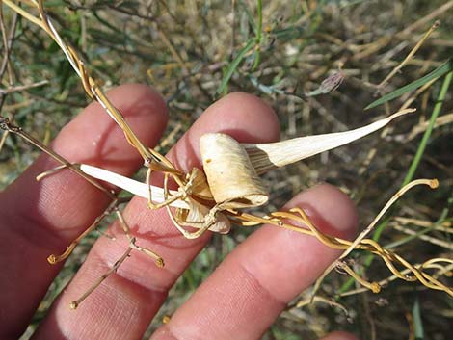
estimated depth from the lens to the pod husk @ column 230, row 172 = 6.9 in.
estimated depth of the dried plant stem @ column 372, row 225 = 6.8 in.
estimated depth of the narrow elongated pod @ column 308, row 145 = 7.0 in.
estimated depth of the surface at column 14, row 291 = 7.8 in.
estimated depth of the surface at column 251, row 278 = 7.8 in.
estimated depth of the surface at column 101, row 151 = 7.7 in.
